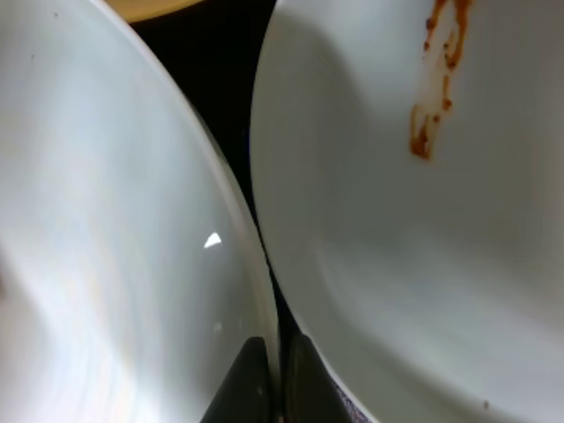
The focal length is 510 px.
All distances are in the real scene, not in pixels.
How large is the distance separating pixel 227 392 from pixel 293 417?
0.011 meters

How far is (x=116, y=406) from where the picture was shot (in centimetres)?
12.8

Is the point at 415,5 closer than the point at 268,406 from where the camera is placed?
No

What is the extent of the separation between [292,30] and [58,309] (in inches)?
3.72

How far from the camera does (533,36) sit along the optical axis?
0.124 meters

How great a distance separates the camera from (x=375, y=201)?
13.1 centimetres

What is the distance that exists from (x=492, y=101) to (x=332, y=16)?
0.045 m

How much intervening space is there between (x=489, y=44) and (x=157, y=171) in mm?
87

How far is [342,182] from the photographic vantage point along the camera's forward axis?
13.1 centimetres

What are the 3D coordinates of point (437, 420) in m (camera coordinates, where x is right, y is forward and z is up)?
(0.037, 0.124, -0.050)

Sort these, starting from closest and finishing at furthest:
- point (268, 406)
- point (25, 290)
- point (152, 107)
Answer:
point (268, 406), point (152, 107), point (25, 290)

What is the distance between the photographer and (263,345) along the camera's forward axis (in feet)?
0.292

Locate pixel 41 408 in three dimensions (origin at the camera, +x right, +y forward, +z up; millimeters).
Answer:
(-65, 136, -53)

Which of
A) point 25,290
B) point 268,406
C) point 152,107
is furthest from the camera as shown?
point 25,290

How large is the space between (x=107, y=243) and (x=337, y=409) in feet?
0.256

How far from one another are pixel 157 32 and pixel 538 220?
0.377ft

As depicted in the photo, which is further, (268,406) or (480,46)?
(480,46)

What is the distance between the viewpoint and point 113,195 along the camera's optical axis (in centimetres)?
12.2

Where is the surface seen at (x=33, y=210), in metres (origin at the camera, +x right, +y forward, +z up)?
(-0.065, 0.131, 0.000)

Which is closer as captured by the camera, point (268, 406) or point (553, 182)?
point (268, 406)

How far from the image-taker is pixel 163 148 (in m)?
0.115

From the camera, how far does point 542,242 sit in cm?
12.5

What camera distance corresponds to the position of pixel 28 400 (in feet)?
0.450
